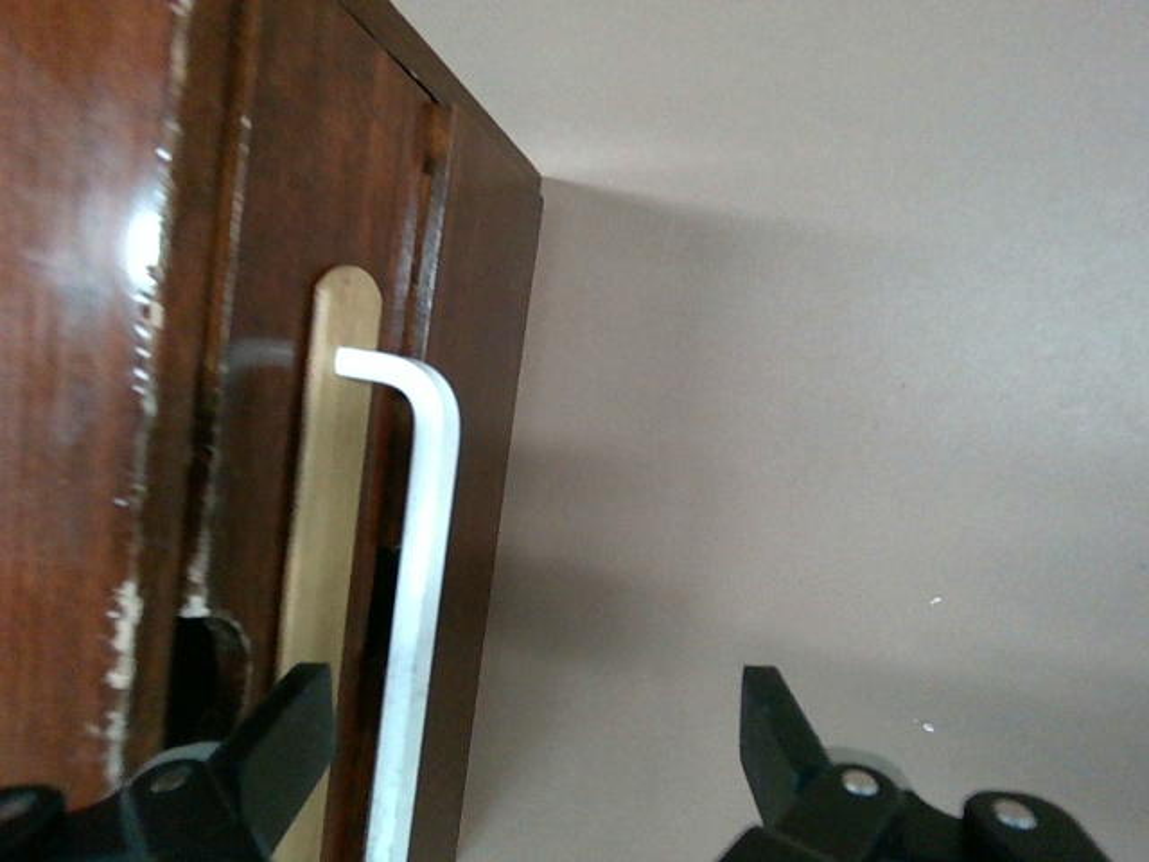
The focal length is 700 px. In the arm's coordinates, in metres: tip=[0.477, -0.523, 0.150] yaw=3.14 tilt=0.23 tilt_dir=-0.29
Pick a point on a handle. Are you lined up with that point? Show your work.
Handle: at (417, 595)
Where the gripper would land: (636, 564)
Gap right in the picture ≈ -0.033 m
Gap up in the picture ≈ 0.023 m, ignoring height (the point only appears below the landing spot because of the viewpoint)
Picture right, in the arm's axes = (cos(yaw), sin(yaw)) = (cos(3.14), sin(3.14)) = (-1.000, 0.002)
Picture up, in the arm's axes = (-sin(yaw), cos(yaw)) = (-0.002, -1.000)
Move = gap right × picture right + gap up × picture up = -0.033 × (-1.000, 0.002) + 0.023 × (-0.002, -1.000) = (0.033, -0.023) m
Goal = tip + move = (0.477, -0.523) + (0.033, -0.023) = (0.510, -0.546) m
Distance to move = √(0.033² + (-0.023)²) = 0.040 m
Lined up (within 0.02 m)? 0.040 ≥ 0.02, so no
